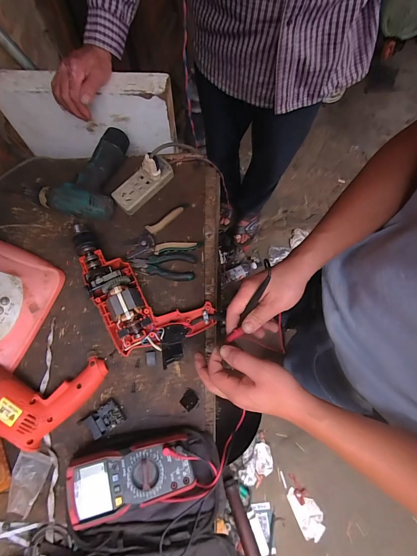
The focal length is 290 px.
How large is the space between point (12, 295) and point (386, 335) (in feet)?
1.873

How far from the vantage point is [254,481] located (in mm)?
1199

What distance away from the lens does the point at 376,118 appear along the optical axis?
1625 millimetres

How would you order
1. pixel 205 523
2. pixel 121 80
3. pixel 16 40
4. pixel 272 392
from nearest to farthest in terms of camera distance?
pixel 272 392, pixel 205 523, pixel 121 80, pixel 16 40

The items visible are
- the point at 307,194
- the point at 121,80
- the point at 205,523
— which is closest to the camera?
the point at 205,523

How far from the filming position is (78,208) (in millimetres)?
546

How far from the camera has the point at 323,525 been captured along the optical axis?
1.184 metres

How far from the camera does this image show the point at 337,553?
3.809 feet

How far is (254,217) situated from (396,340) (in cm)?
110.8

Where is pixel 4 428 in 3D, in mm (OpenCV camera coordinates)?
(-322, 237, 443)

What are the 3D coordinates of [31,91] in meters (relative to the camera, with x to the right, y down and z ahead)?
(-0.348, -0.364, 0.543)

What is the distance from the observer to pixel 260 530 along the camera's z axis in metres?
1.157

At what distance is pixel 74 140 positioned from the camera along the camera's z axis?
26.06 inches

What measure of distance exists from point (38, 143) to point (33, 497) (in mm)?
714

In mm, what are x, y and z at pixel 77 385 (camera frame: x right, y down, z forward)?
(-225, 183, 486)

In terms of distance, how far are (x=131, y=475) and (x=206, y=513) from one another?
0.125m

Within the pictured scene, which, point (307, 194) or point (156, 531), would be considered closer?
point (156, 531)

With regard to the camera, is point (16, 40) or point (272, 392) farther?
point (16, 40)

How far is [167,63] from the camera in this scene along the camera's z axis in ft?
4.018

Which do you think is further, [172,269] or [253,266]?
[253,266]

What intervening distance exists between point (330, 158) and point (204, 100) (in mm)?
754

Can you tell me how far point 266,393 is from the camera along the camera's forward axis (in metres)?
0.356

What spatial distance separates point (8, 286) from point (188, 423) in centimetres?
39.4
